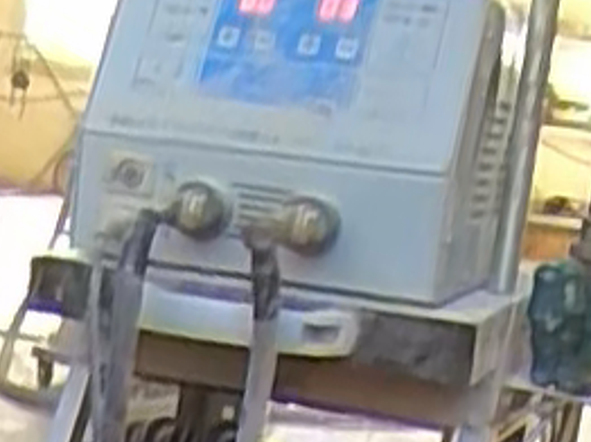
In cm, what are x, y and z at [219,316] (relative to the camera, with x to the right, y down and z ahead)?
(-4.6, 5.9, 85.7)

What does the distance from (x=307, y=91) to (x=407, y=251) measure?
0.422ft

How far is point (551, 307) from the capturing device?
94.0 centimetres

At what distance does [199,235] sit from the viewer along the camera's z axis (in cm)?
91.7

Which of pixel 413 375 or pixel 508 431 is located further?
pixel 508 431

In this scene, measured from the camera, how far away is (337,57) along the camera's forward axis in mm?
913

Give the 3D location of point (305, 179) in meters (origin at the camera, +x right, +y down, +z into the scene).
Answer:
(0.006, -0.026, 0.904)

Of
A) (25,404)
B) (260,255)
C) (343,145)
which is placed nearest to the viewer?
(260,255)

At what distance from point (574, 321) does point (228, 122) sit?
0.27 meters

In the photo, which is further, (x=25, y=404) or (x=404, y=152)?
(x=25, y=404)

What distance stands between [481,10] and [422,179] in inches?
5.77

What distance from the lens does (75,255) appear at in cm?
91.9

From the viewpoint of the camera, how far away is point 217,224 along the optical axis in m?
0.91

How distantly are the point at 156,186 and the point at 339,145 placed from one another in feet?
0.42

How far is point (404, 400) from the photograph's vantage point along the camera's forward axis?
2.997 feet

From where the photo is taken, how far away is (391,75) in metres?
0.99

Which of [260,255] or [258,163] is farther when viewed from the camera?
[258,163]

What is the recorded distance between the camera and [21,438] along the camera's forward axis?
2.60 m

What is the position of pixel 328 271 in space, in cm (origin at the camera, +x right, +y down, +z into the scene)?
(2.1, 3.2, 88.8)

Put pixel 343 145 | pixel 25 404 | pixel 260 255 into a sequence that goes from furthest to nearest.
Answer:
pixel 25 404
pixel 343 145
pixel 260 255

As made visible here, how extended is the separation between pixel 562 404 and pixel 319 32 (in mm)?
299

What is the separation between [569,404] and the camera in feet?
3.10

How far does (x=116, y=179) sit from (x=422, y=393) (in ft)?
0.83
